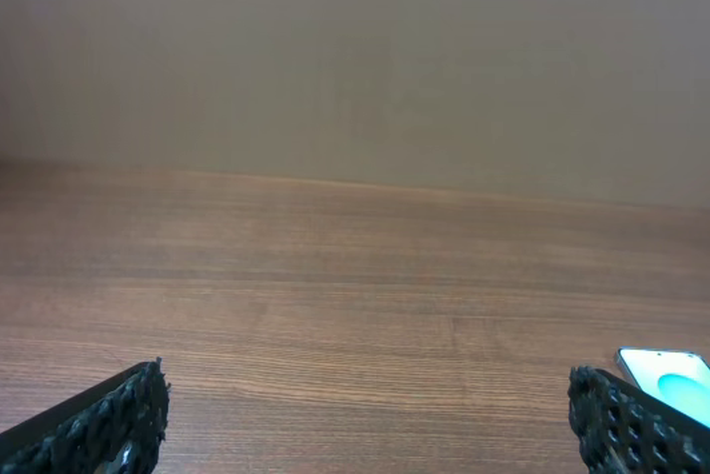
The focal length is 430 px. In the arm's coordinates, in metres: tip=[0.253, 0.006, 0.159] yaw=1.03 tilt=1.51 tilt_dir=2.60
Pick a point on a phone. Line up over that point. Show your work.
Phone: pixel (671, 374)
Where the gripper would land: below the image
Gap right in the image ≈ 0.243 m
Gap up in the image ≈ 0.174 m
Image right, in the arm's axes = (cos(yaw), sin(yaw)) = (cos(1.03), sin(1.03)) = (0.515, 0.857)
Image up, in the arm's axes = (-sin(yaw), cos(yaw)) = (-0.857, 0.515)
Move = gap right × image right + gap up × image up = 0.243 × (0.515, 0.857) + 0.174 × (-0.857, 0.515) = (-0.024, 0.298) m
Goal = tip + move = (0.253, 0.006) + (-0.024, 0.298) = (0.229, 0.304) m
Length of the move = √((-0.024)² + 0.298²) = 0.299 m
Already lined up (within 0.02 m)? 0.299 ≥ 0.02, so no
